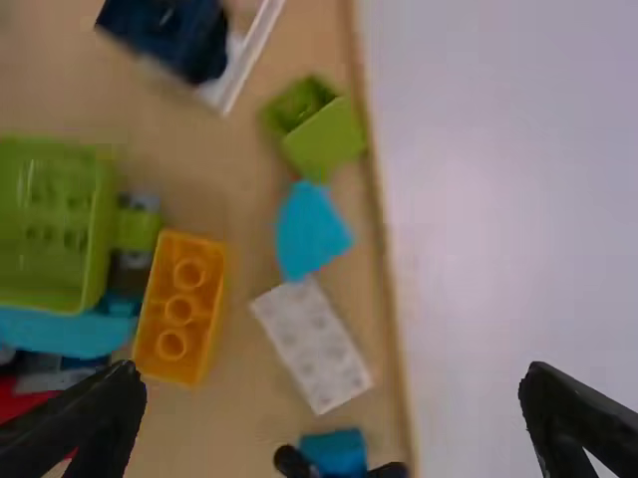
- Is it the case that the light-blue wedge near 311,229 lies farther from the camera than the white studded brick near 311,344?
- No
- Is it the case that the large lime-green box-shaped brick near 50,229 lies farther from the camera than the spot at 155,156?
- No
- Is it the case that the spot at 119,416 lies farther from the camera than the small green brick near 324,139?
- No
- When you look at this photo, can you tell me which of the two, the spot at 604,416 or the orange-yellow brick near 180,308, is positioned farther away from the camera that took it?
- That would be the orange-yellow brick near 180,308.
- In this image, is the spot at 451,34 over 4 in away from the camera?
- Yes
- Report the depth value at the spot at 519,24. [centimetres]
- I'd estimate 18.7 cm.
